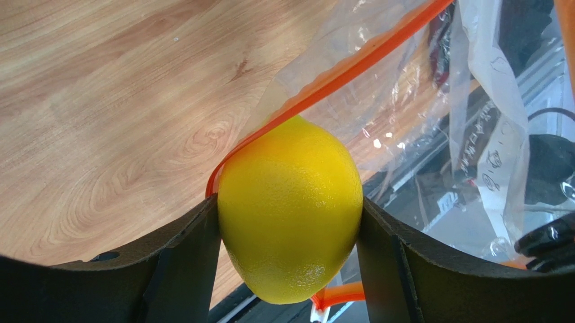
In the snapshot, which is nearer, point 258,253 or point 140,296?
point 140,296

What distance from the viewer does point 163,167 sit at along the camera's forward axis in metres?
0.260

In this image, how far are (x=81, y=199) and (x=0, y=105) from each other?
0.275 ft

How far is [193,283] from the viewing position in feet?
0.315

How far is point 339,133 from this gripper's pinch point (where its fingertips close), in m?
0.211

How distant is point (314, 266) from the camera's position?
0.115 m

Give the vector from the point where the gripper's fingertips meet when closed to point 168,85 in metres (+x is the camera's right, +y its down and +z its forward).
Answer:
(-0.103, -0.086, 0.094)

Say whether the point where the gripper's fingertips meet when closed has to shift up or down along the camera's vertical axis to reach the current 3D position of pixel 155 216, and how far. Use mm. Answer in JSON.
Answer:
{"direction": "down", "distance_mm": 30}

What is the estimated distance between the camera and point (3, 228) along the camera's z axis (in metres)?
0.218

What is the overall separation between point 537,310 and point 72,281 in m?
0.070

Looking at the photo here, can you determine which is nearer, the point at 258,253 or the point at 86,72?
the point at 258,253

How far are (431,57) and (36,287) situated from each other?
0.435 meters

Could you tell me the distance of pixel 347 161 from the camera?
12.2 cm

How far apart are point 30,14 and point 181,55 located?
0.096 meters

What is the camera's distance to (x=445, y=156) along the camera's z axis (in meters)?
0.446

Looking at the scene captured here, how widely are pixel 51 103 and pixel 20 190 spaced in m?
0.070

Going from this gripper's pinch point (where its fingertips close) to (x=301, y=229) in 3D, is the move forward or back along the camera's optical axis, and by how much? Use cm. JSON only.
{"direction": "back", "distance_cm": 3.8}

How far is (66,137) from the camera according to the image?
22.0cm

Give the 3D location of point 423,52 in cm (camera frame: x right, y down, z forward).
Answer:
(16.9, -14.4, 37.2)

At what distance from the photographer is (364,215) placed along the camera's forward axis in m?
0.123

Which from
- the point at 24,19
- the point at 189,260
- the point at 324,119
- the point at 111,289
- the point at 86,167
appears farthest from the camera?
the point at 324,119

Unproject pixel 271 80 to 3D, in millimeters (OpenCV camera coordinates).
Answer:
(-19, -82, 283)

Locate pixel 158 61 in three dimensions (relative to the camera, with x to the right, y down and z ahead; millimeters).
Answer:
(-108, -84, 235)

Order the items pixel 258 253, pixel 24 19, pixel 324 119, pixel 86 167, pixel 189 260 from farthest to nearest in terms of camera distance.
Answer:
pixel 324 119 > pixel 86 167 > pixel 24 19 > pixel 258 253 > pixel 189 260

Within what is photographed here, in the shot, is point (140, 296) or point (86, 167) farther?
point (86, 167)

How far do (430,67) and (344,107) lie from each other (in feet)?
0.479

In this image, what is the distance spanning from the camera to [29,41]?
19.6 cm
